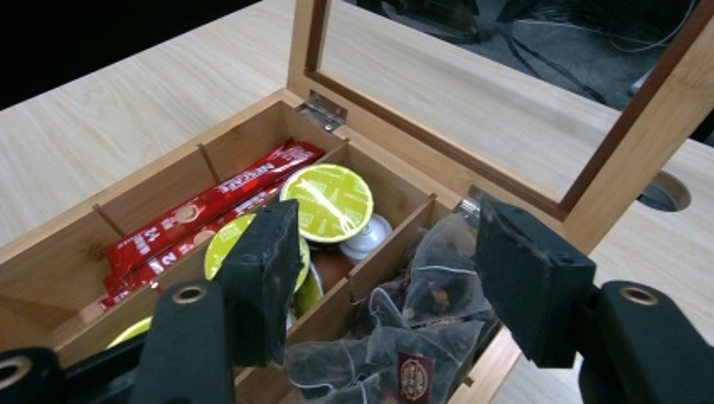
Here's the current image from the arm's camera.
- Compared with the capsules located at (327,202), is the tea bags located at (421,335) farther from the camera? (Y/N)
- N
- Work out how far pixel (372,361) is from the tea bags located at (421,335). Reply in plain English.
- The Euclidean distance from pixel (372,361) to the tea bags located at (421,335) measures 1.1 in.
- What is the depth value of pixel (410,170)? Reply in plain English.
- Pixel (410,170) is at a depth of 8.7 in.
- Quick one: depth of pixel (108,268)? Reply in plain English.
- Pixel (108,268) has a depth from the camera of 9.4 in.
